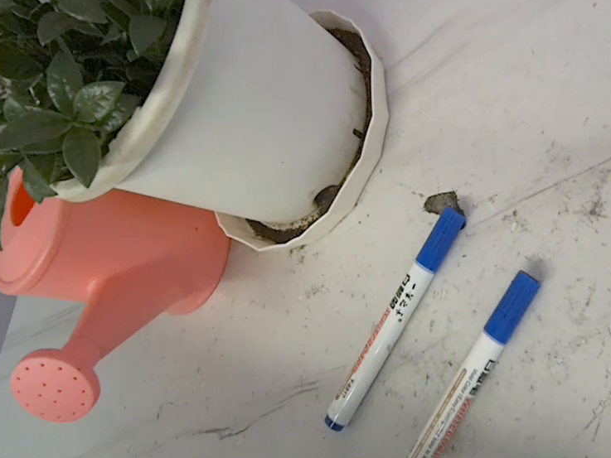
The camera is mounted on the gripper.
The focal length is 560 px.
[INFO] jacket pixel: Jacket not visible.
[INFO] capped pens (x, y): x=395, y=326
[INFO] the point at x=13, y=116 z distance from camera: 28cm.
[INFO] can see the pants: False.
